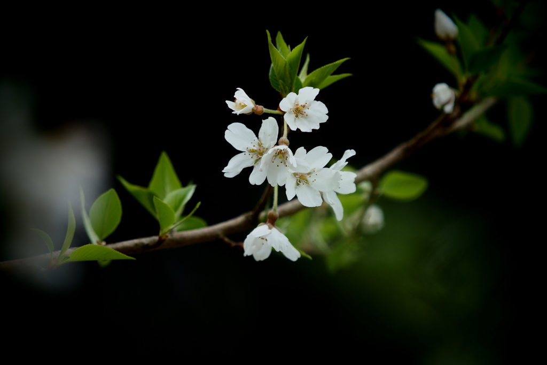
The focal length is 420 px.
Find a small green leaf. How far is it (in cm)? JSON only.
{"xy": [95, 253], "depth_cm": 16.2}
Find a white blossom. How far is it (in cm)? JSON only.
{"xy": [342, 185], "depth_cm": 18.5}
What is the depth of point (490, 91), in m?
0.245
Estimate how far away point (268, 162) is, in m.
0.162
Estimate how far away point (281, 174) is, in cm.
16.1
